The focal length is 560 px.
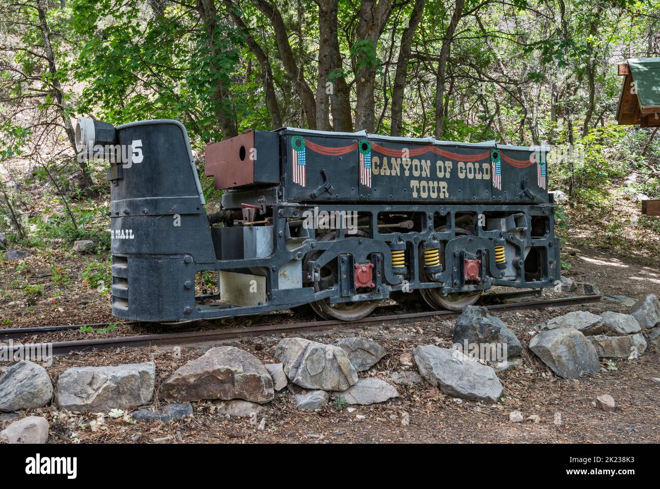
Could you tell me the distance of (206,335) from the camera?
5855 mm

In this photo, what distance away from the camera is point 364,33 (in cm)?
962

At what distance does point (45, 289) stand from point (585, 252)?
497 inches

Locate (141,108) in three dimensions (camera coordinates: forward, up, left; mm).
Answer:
(11195, 2705, 3732)

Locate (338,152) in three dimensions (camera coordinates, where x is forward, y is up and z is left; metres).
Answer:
(6.64, 1.08, -0.10)

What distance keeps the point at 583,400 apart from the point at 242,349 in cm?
322

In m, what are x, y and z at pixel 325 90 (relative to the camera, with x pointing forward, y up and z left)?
(10.17, 2.78, 0.09)

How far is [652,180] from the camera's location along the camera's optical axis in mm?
18500

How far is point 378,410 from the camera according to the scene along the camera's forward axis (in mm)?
4918

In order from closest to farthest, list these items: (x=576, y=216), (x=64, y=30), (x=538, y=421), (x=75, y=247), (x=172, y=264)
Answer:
(x=538, y=421)
(x=172, y=264)
(x=75, y=247)
(x=64, y=30)
(x=576, y=216)

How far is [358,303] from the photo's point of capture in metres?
7.18

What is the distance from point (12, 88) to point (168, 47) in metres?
5.58

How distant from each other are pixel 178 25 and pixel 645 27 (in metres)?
13.9

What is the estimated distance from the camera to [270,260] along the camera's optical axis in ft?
20.5

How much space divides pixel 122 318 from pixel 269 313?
1888 millimetres

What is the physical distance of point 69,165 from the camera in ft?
57.1

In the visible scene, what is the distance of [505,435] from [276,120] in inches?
344

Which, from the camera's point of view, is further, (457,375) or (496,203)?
(496,203)

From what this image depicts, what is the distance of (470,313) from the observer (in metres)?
6.29

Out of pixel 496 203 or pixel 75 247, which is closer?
pixel 496 203

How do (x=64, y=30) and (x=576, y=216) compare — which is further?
(x=576, y=216)

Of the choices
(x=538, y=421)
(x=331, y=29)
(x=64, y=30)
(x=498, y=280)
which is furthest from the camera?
(x=64, y=30)

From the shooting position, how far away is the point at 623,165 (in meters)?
19.2
